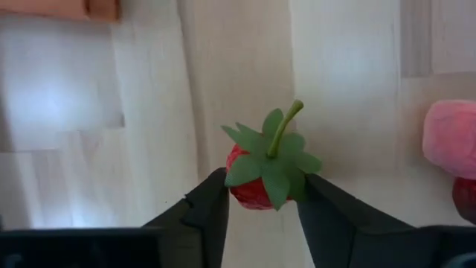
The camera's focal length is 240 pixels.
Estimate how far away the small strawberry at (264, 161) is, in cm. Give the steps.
Physical size ≈ 3.3 cm
Edges: (226, 173), (303, 150)
Size in pixels = sqrt((303 - 226)^2 + (173 - 150)^2) = 80 px
Distance = focal length * physical size / size in pixels = 240 * 3.3 / 80 = 9.9 cm
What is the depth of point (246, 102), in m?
0.117
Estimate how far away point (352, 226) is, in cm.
6.1
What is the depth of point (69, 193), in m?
0.142
